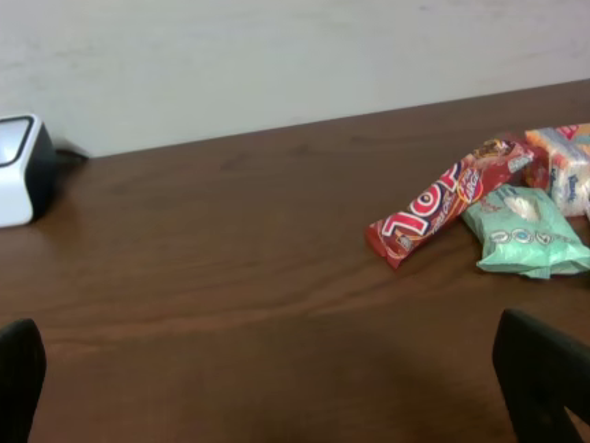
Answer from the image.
Figure out whether the bar wrapper at [396, 235] lies left or right of the hand. Right.
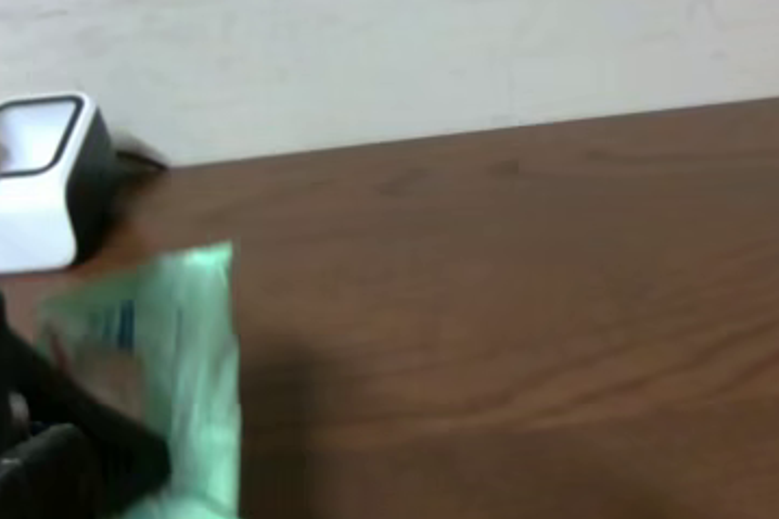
Figure out whether the mint-green packet lies left or right of the hand. Left.
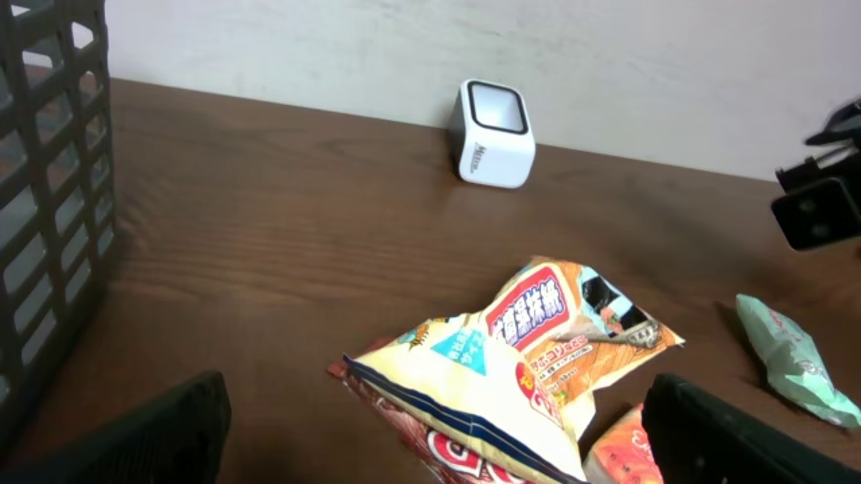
Figure out whether the bar wrapper at [784, 347] lies left or right of the hand. Right.
